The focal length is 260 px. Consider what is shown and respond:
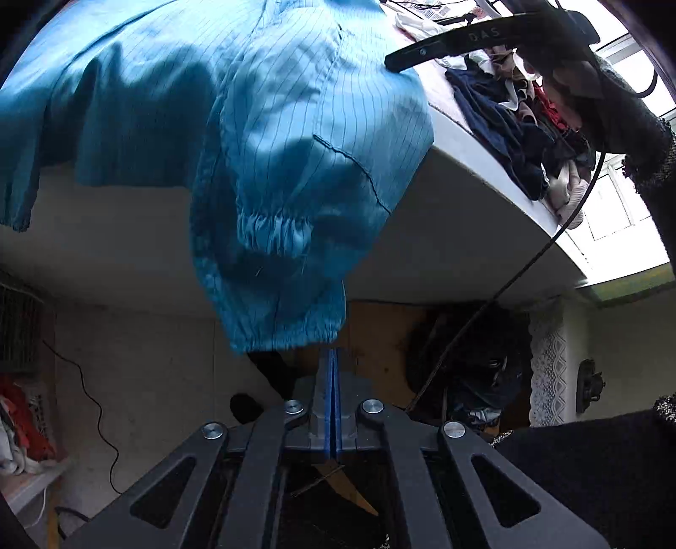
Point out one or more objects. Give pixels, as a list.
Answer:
- overhanging cuff (275, 232)

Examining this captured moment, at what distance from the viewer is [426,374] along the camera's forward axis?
0.582 metres

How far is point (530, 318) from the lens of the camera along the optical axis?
0.688 meters

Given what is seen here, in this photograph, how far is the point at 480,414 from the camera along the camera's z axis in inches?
20.73

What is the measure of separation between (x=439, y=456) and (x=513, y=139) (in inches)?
12.29

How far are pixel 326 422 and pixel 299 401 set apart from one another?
1.2cm

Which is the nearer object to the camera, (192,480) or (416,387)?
(192,480)

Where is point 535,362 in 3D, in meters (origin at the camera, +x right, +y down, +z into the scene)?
(0.660, 0.256, 0.642)

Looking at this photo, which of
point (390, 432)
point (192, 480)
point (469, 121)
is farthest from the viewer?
point (469, 121)

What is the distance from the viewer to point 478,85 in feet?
0.807

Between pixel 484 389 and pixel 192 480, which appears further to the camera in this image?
pixel 484 389

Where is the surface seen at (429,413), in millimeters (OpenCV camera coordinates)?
(235, 324, 564)

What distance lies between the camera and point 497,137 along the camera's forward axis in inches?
8.17

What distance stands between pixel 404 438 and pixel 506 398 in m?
0.715

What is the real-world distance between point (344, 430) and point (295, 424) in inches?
0.56

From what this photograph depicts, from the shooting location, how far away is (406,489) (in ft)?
0.134

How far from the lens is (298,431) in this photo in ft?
0.216

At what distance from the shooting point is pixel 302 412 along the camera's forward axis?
0.070m
